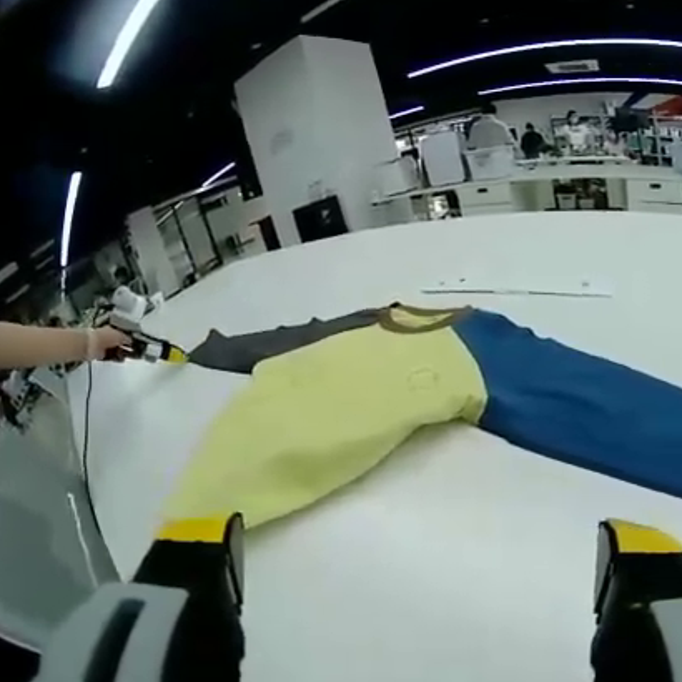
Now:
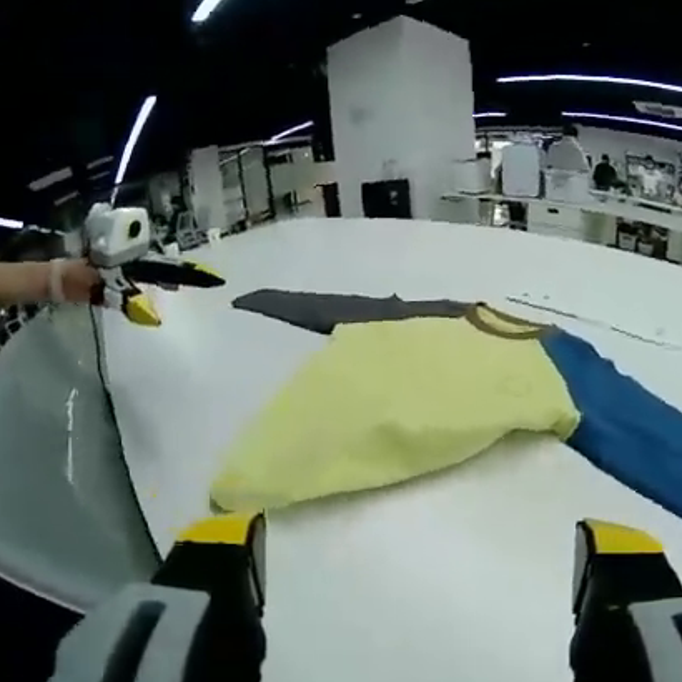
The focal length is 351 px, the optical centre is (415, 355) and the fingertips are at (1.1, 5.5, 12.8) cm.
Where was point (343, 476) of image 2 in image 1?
[260, 507]
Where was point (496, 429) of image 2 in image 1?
[402, 430]
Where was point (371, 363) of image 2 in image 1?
[287, 392]
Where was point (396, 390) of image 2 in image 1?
[310, 412]
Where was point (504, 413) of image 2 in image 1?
[411, 411]
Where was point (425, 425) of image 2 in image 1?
[334, 441]
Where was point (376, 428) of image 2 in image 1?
[282, 456]
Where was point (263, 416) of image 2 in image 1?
[193, 465]
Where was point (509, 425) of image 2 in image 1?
[415, 422]
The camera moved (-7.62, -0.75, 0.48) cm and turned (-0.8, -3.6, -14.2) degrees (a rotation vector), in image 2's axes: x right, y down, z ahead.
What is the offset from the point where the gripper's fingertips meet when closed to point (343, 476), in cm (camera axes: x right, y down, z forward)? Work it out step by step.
Match in image 1: (260, 507)
Lens distortion: too large to triangulate
Depth ≈ 23.1 cm
Right of the camera ≈ -5.0 cm
Down from the camera ≈ 8.4 cm
Offset = (right, down, depth) - fingertips = (-5.0, 8.4, 23.1) - (1.1, 5.5, 12.8) = (-6.1, 2.9, 10.3) cm
Would closing now pinch that exact spot? no
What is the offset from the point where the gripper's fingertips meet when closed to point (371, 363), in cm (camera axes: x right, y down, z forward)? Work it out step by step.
Match in image 1: (287, 392)
Lens distortion: too large to triangulate
Depth ≈ 37.8 cm
Right of the camera = (x - centre x) * depth / focal length = (371 - 415) * 37.8 / 351 = -4.7 cm
Down from the camera = (y - centre y) * depth / focal length = (363 - 355) * 37.8 / 351 = 0.9 cm
Offset = (right, down, depth) - fingertips = (-4.7, 0.9, 37.8) - (1.1, 5.5, 12.8) = (-5.8, -4.6, 25.0) cm
Would closing now pinch that exact spot? no
